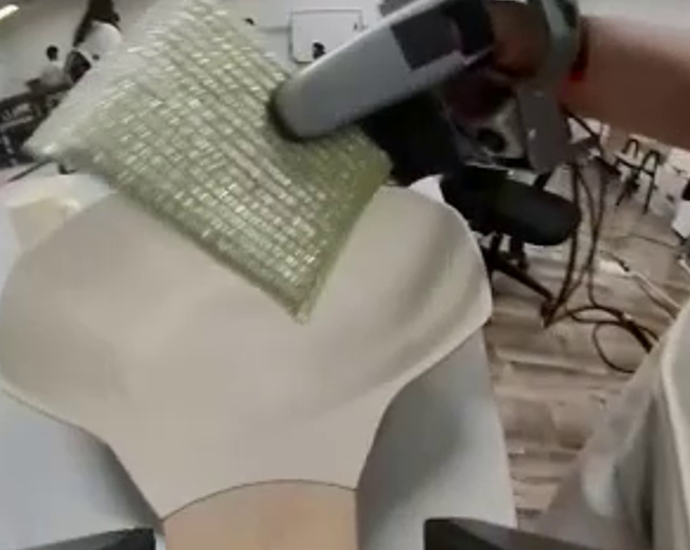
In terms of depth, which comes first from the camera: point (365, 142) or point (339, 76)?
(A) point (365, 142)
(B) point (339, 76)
(B)

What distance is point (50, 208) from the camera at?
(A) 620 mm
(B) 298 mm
(B)

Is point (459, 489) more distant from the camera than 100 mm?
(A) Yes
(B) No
(A)

